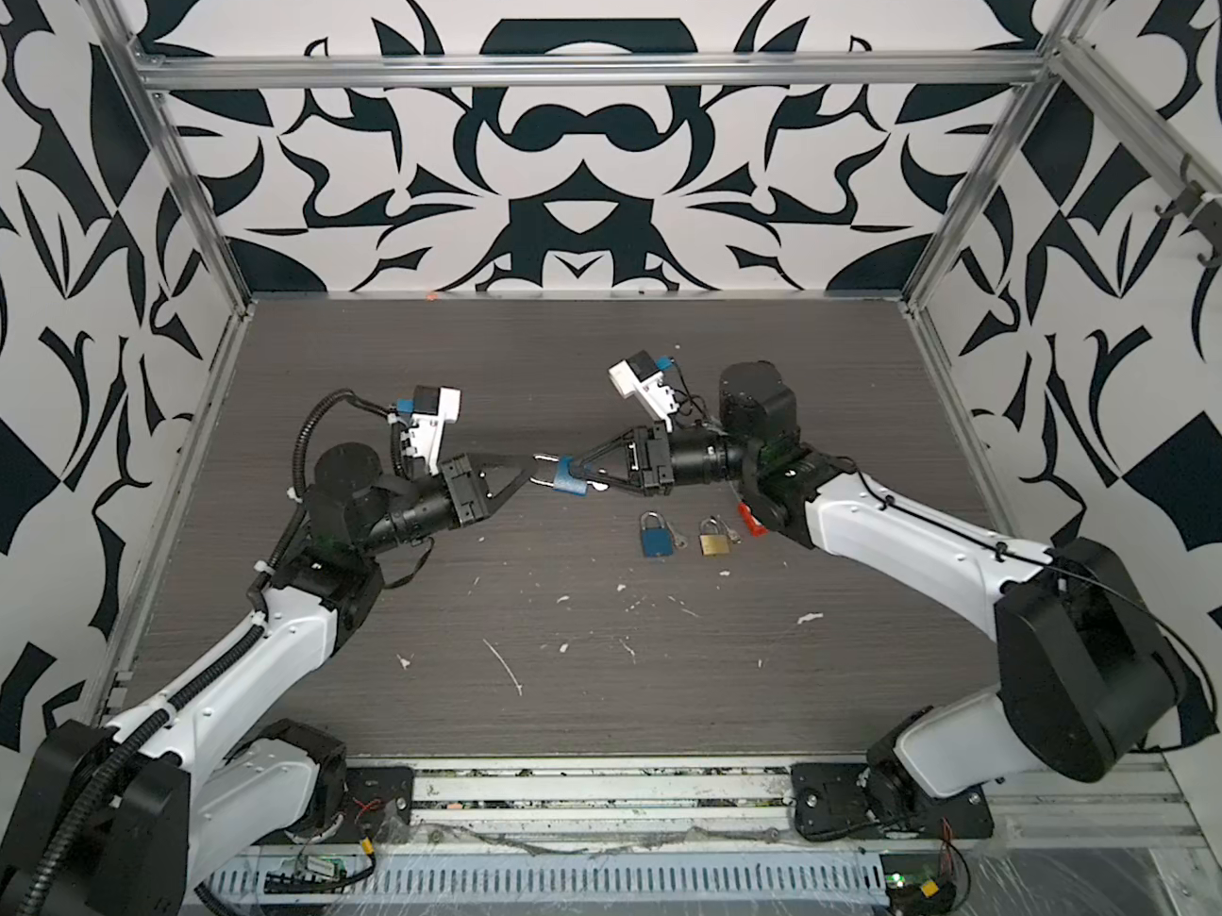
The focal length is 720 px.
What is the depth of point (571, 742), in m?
0.801
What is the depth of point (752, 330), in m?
1.237
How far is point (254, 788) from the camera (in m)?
0.566
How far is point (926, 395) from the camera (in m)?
1.149
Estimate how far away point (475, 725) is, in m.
0.814
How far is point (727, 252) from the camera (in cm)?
122.8
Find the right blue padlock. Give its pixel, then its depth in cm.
(656, 543), 95.7 cm
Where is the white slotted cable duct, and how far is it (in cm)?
(807, 873), 72.4 cm
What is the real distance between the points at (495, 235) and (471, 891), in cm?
88.9
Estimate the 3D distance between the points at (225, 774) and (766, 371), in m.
0.570
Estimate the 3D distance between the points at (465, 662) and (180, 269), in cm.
74.2
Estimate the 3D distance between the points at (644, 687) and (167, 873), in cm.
53.9
